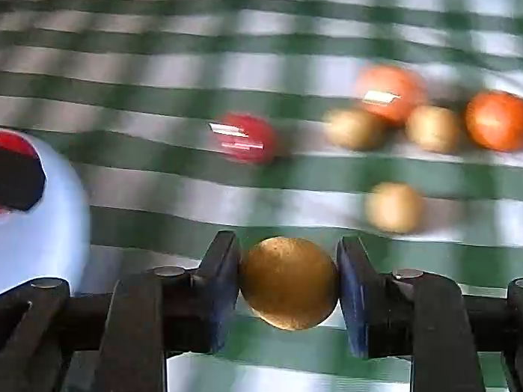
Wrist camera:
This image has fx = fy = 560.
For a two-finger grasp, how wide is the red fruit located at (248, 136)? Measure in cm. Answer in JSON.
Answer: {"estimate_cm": 3.7}
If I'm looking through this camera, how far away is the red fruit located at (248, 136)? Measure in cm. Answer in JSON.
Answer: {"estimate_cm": 32.5}
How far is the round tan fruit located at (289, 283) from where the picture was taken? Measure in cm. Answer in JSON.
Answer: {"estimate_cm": 12.0}
